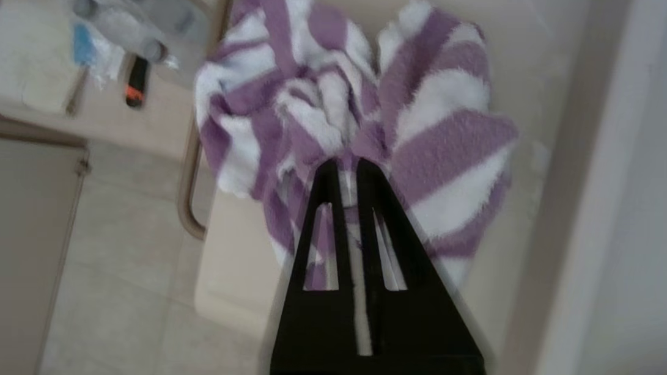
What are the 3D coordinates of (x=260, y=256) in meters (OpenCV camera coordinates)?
(-0.054, 0.050, 0.287)

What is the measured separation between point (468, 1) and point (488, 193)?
0.470 feet

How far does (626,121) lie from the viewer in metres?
0.187

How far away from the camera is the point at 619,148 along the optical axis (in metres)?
0.188

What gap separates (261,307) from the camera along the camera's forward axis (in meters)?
0.286

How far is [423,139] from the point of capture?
0.599 feet

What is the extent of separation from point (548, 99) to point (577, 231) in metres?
0.095

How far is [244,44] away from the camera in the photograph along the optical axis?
0.280 m

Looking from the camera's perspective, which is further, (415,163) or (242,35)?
(242,35)

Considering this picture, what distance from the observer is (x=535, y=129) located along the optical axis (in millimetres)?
249

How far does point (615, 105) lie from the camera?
188 millimetres

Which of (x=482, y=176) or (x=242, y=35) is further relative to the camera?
(x=242, y=35)

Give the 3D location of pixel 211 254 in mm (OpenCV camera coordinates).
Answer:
(-94, 51, 300)

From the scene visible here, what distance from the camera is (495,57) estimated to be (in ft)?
0.846

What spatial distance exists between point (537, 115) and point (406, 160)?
0.116 meters

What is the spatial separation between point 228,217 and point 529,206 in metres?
0.205

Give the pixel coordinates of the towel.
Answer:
[347, 85]
